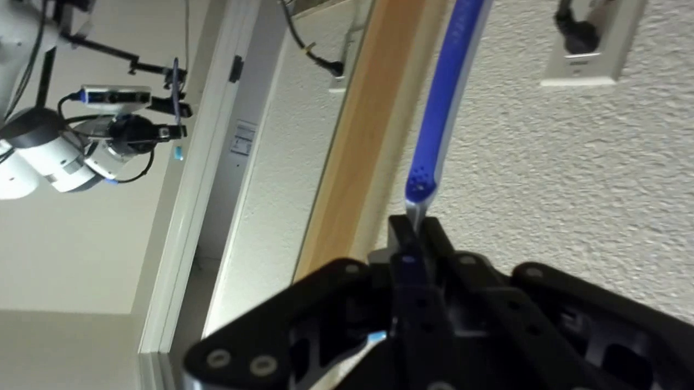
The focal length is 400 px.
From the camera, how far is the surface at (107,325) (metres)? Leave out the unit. 2.41
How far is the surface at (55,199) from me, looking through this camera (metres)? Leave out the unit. 2.22
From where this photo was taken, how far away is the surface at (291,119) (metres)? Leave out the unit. 0.89
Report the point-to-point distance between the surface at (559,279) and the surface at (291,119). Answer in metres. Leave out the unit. 0.82
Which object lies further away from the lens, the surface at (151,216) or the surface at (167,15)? surface at (151,216)
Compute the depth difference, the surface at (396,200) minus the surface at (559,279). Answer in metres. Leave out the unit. 0.41
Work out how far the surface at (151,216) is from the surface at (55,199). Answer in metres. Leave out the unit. 0.49
